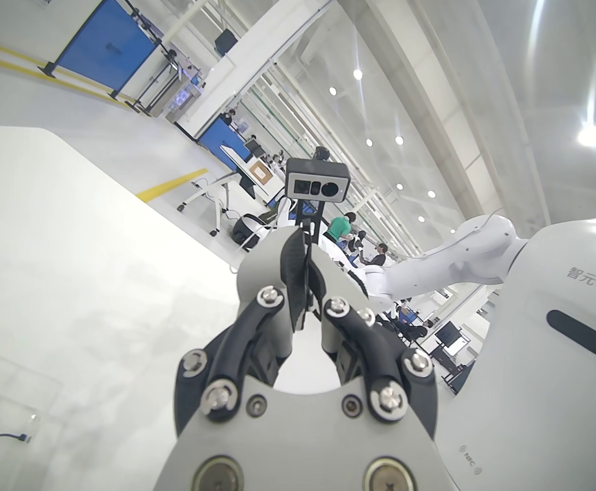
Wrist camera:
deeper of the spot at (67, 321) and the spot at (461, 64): The spot at (461, 64).
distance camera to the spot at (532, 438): 23 centimeters.
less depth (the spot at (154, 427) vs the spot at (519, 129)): The spot at (154, 427).
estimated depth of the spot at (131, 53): 273 centimeters.
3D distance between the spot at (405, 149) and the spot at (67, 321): 589 centimeters.
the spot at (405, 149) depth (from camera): 500 centimeters.
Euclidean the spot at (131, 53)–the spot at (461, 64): 440 centimeters.
